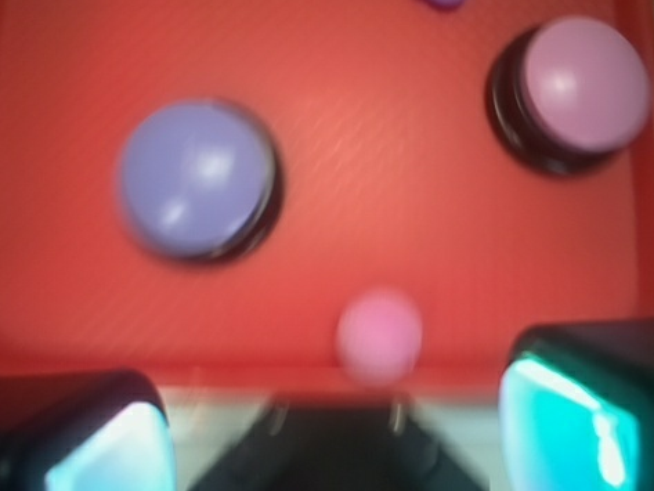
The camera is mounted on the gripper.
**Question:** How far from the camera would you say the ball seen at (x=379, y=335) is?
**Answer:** It's 8.6 inches away.

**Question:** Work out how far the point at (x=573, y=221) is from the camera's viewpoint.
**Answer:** Its depth is about 9.9 inches.

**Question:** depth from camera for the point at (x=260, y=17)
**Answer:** The point at (x=260, y=17) sits about 10.1 inches away.

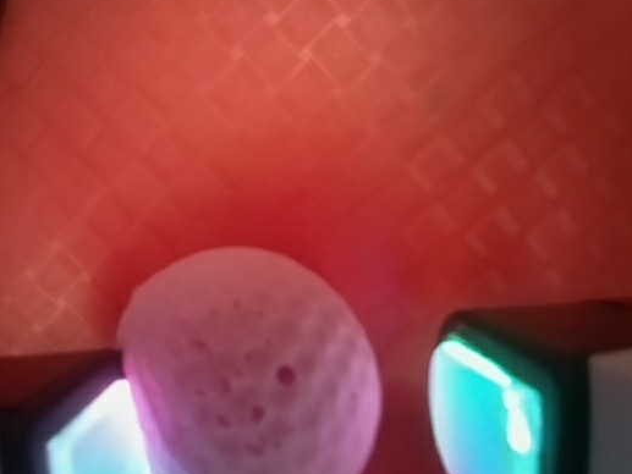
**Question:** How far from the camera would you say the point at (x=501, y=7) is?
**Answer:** It's 3.3 inches away.

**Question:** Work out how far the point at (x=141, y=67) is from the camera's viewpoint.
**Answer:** Its depth is about 3.3 inches.

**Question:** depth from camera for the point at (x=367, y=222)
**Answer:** The point at (x=367, y=222) sits about 3.6 inches away.

